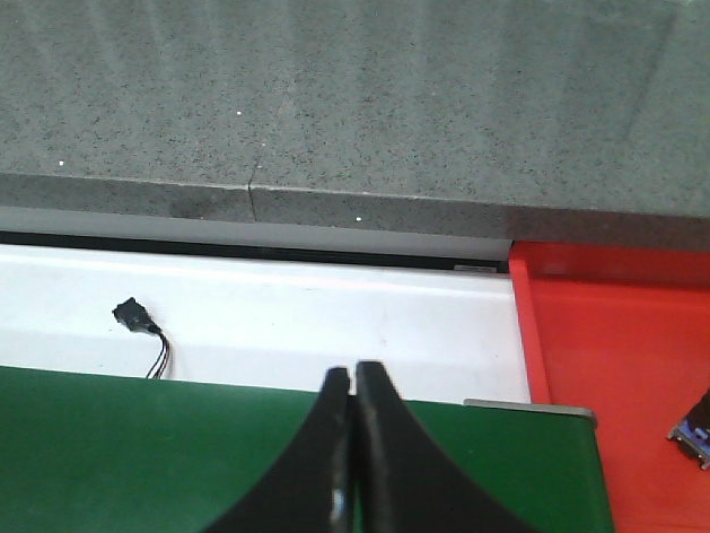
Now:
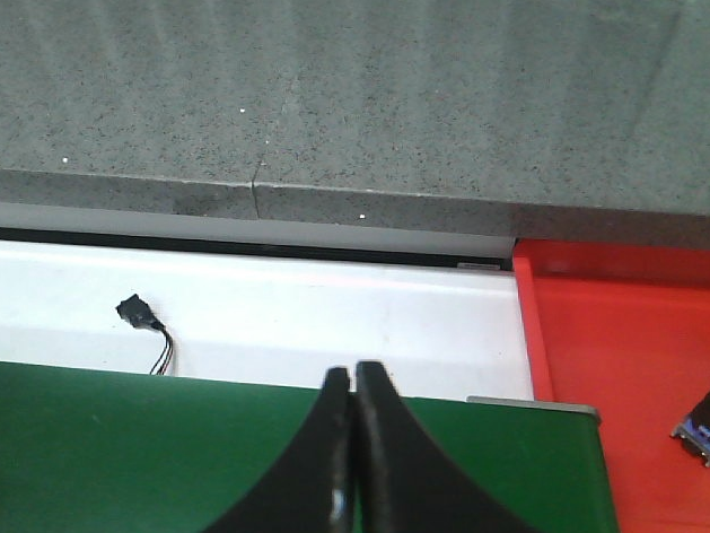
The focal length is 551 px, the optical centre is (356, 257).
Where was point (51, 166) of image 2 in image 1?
[47, 169]
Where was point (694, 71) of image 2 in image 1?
[690, 73]
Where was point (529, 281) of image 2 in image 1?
[526, 284]
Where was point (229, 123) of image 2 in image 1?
[226, 126]
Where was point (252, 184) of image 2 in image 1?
[248, 187]
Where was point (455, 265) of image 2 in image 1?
[452, 268]
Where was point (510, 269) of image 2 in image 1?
[507, 271]
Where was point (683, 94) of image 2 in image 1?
[679, 96]
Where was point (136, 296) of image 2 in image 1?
[132, 299]
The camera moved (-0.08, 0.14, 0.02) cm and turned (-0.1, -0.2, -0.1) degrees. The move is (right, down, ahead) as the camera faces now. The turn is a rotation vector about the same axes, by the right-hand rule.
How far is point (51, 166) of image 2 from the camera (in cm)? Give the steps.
In image 1: (47, 169)
Lens distortion: small
Corrected for the turn = (47, 169) rotated by (0.1, 0.2, 0.1) degrees = (50, 168)
Parallax in y = 168 − 166 = 2 px, too small to triangulate
Depth by eye ≈ 47.0 cm
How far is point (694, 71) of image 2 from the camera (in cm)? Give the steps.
In image 1: (690, 73)
Lens distortion: small
Corrected for the turn = (690, 73) rotated by (0.1, 0.2, 0.1) degrees = (693, 72)
Parallax in x = 693 − 694 = -1 px, too small to triangulate
Depth by eye ≈ 57.2 cm
